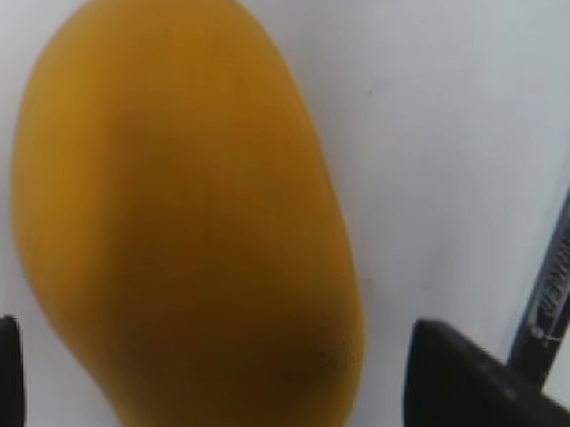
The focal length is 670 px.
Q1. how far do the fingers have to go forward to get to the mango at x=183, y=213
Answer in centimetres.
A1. 0.8

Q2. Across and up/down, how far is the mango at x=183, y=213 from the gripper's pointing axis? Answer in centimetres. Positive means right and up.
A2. (-0.5, 3.0)

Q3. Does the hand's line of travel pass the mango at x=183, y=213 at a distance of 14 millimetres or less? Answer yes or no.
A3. No

